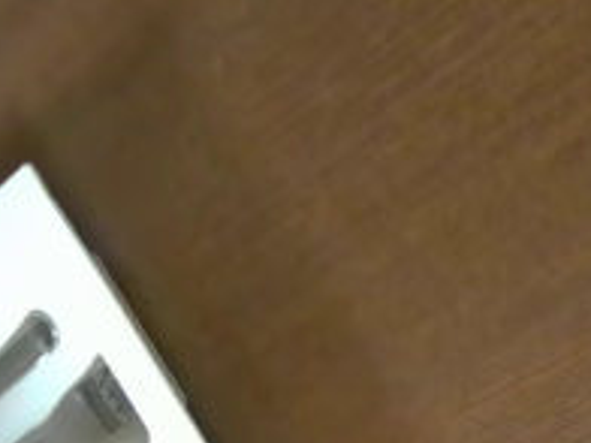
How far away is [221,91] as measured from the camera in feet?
1.307

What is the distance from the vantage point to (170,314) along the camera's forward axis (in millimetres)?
415

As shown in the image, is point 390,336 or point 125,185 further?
point 125,185

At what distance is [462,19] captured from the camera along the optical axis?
0.358m

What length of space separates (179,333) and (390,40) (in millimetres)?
148

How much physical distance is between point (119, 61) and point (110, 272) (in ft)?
0.290

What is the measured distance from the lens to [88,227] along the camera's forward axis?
1.404 ft

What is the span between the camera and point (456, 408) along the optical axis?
366mm

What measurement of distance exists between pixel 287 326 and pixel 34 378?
4.84 inches

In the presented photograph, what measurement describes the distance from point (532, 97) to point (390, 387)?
12.1 cm

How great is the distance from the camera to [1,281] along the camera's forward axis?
41.8 centimetres

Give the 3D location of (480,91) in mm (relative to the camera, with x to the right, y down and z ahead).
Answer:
(68, -46, 356)

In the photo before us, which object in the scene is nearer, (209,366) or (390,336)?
(390,336)

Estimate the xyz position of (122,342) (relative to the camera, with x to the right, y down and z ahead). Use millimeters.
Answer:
(-63, 45, 363)

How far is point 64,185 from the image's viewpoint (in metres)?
0.432

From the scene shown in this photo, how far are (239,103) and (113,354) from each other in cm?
11.0

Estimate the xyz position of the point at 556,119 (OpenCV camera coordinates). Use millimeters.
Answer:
(93, -36, 346)

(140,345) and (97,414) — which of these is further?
(97,414)

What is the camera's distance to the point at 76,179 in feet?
1.406

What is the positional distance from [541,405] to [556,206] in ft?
0.241

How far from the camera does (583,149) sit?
34.3 cm
